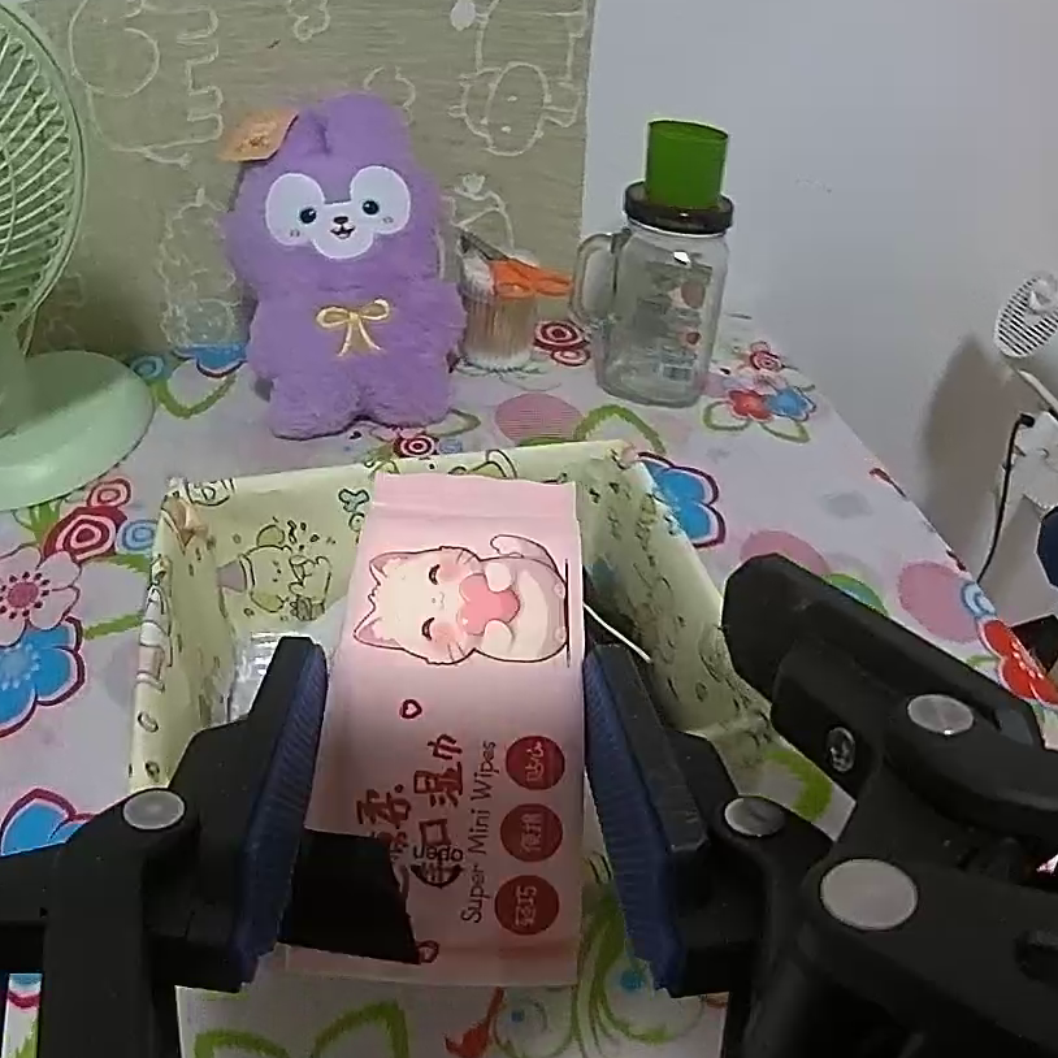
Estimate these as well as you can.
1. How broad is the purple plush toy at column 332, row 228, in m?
0.124 meters.
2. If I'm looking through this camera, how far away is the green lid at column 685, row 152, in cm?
45.1 centimeters.
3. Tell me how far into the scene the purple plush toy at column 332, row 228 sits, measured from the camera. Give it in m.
0.477 meters.
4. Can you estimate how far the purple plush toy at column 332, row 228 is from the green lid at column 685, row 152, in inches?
8.8 inches.
